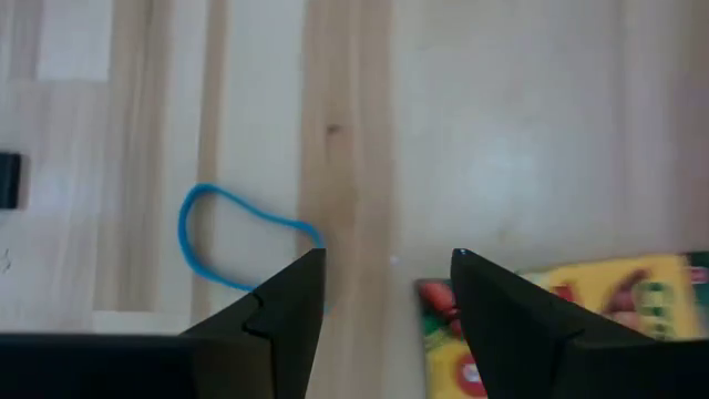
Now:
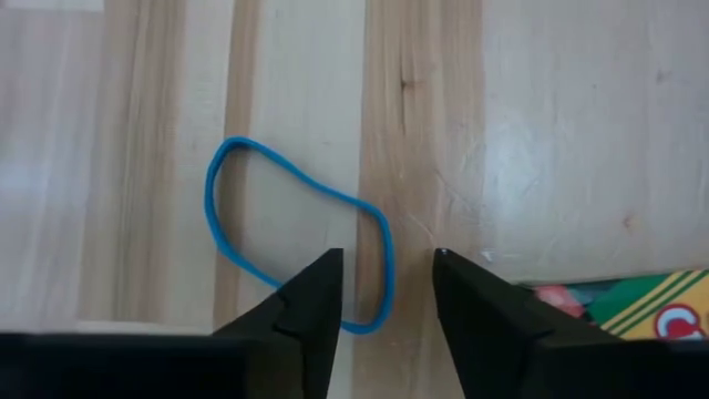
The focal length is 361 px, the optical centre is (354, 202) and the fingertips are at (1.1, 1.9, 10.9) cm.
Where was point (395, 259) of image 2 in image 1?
[326, 266]
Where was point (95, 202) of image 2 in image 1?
[105, 221]
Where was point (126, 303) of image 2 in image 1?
[128, 297]
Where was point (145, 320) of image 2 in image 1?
[143, 310]
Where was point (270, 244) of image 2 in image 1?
[232, 261]
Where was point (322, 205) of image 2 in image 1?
[270, 229]
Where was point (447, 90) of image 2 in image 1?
[363, 133]
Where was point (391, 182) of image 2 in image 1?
[323, 207]
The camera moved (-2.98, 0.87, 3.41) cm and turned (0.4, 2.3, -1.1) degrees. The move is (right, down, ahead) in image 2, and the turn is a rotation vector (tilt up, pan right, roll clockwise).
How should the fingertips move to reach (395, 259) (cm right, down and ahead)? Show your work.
Match in image 1: (326, 266)
Lens distortion: small
Without the rotation = (326, 266) rotated by (-0.4, -2.3, 1.1) degrees = (310, 268)
Parallax in x = 310 - 395 = -85 px
Pixels from centre = 310 - 354 = -44 px
Depth = (focal length * move right - pixels from centre * move ahead) / parallax = (361 * (-2.98) - (-44) * 3.41) / (-85) = (-1075.78 - (-150.04)) / (-85) = -925.74 / (-85) = 10.9 cm
Right of the camera = (x - centre x) * depth / focal length = (395 - 354) * 10.9 / 361 = 1.2 cm
Down from the camera = (y - centre y) * depth / focal length = (259 - 202) * 10.9 / 361 = 1.7 cm
Offset = (right, down, depth) - fingertips = (1.2, 1.7, 10.9) - (1.1, 1.9, 10.9) = (0.1, -0.2, 0.0) cm
Between the fingers? yes
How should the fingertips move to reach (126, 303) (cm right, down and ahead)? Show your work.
Match in image 1: (128, 297)
Lens distortion: small
Without the rotation = (128, 297) rotated by (-0.4, -2.3, 1.1) degrees = (105, 298)
Parallax in x = 105 - 126 = -21 px
Pixels from centre = 105 - 354 = -249 px
Depth = (focal length * move right - pixels from centre * move ahead) / parallax = (361 * (-2.98) - (-249) * 3.41) / (-21) = (-1075.78 - (-849.09)) / (-21) = -226.69 / (-21) = 10.8 cm
Right of the camera = (x - centre x) * depth / focal length = (126 - 354) * 10.8 / 361 = -6.8 cm
Down from the camera = (y - centre y) * depth / focal length = (303 - 202) * 10.8 / 361 = 3.0 cm
Offset = (right, down, depth) - fingertips = (-6.8, 3.0, 10.8) - (1.1, 1.9, 10.9) = (-7.9, 1.1, -0.1) cm
Between the fingers? no
